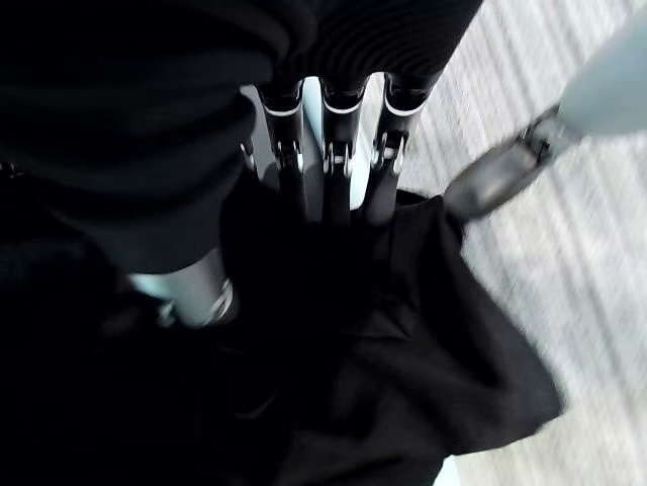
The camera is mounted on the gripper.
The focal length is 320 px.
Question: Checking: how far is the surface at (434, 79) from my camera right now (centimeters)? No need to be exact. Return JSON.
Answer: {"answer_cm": 8}

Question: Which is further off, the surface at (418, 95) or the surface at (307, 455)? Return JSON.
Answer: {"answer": "surface at (307, 455)"}

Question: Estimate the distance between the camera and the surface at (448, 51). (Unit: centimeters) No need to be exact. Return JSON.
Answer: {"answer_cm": 7}

